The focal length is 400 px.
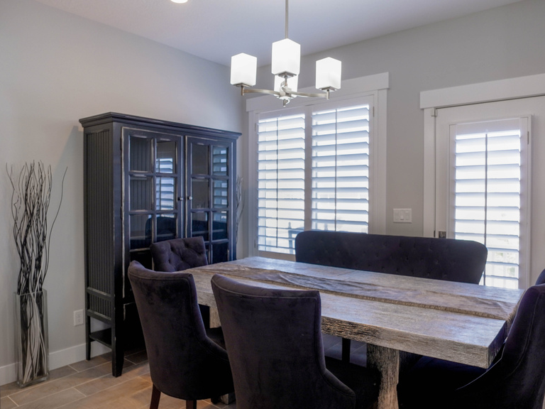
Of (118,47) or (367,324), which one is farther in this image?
(118,47)

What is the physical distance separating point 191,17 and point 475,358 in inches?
114

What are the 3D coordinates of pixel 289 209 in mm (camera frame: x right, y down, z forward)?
(175, 53, 3892)

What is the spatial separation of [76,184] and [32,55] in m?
0.94

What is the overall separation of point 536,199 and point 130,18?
3.23 m

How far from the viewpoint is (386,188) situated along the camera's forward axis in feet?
10.8

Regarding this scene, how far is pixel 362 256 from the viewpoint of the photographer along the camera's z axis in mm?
3145

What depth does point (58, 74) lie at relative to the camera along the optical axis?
305 centimetres

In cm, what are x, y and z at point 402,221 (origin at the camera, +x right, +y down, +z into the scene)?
(107, 14, 320)

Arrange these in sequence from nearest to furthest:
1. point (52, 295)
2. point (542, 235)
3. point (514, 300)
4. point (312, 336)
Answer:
point (312, 336), point (514, 300), point (542, 235), point (52, 295)

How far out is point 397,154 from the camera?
322 centimetres

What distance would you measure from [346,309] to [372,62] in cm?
238

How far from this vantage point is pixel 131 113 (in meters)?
3.44

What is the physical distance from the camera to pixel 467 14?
9.37 feet

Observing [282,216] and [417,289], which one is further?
[282,216]

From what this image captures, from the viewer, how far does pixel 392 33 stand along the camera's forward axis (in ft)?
10.6

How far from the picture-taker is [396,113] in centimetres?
322

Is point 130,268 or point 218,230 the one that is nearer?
point 130,268

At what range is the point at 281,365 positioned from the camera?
4.62 feet

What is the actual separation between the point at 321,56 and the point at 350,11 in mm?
858

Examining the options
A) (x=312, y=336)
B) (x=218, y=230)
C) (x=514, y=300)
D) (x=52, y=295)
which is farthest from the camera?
(x=218, y=230)

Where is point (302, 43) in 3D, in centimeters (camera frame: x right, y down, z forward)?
(27, -142, 353)

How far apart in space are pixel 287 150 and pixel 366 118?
0.88m
